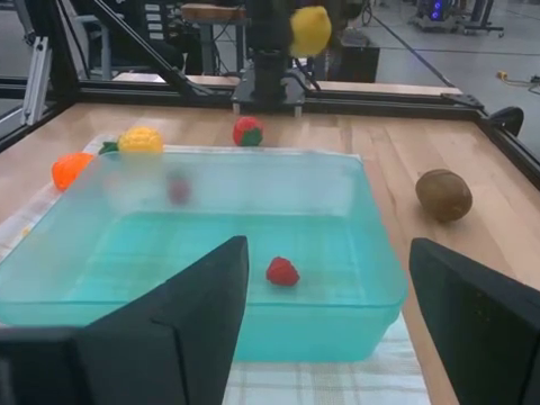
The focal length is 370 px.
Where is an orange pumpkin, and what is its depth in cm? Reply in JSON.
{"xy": [72, 162], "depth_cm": 39.5}
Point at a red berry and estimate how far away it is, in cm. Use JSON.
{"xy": [282, 275], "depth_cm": 29.9}
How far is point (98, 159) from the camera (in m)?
0.343
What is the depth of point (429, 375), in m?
0.251
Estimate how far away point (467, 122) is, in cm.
63.8
